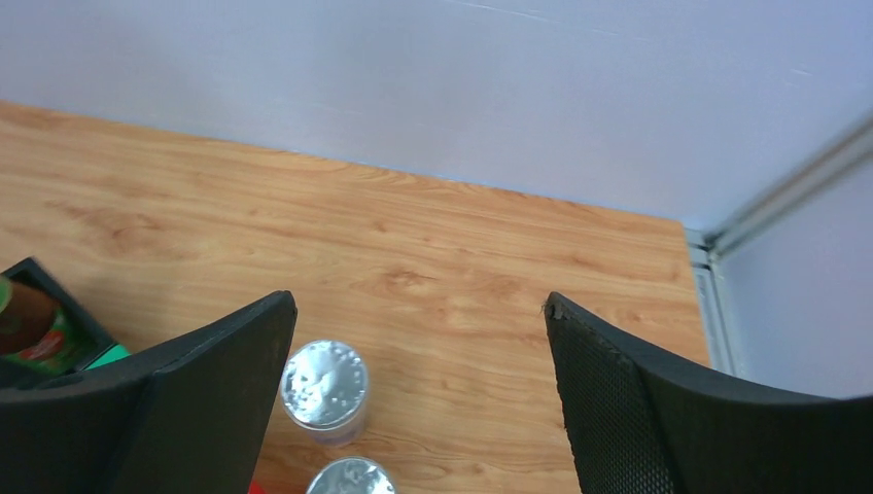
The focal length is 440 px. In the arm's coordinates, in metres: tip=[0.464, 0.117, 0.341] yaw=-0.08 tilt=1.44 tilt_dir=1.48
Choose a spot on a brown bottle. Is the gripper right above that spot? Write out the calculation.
Brown bottle: pixel (28, 308)
Where the gripper would land: (382, 448)
Offset right in the picture ≈ -0.273 m
Offset up in the picture ≈ 0.070 m
Picture right, in the arm's axes = (cos(yaw), sin(yaw)) = (cos(-0.08), sin(-0.08)) = (0.997, -0.080)
Picture up, in the arm's axes = (-sin(yaw), cos(yaw)) = (0.080, 0.997)
Move = offset right × picture right + offset up × picture up = -0.273 × (0.997, -0.080) + 0.070 × (0.080, 0.997) = (-0.267, 0.092) m
Target = tip + move = (0.464, 0.117) + (-0.267, 0.092) = (0.197, 0.209) m
Length of the move = √((-0.267)² + 0.092²) = 0.282 m
Lined up (within 0.02 m)? 0.282 ≥ 0.02, so no
